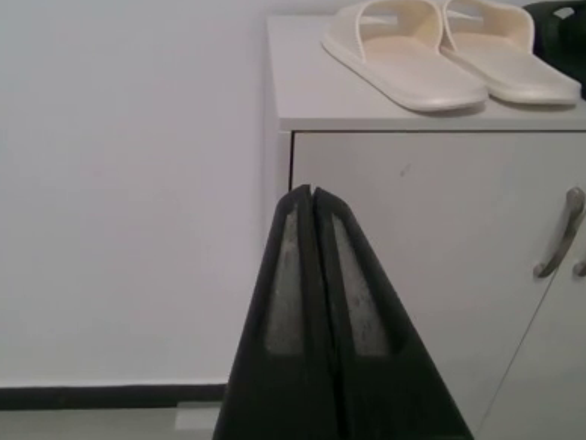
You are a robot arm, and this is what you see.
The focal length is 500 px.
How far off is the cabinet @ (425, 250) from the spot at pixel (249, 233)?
40.0 cm
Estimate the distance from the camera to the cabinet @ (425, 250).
46.5 cm
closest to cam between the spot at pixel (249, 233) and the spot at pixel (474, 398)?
the spot at pixel (474, 398)
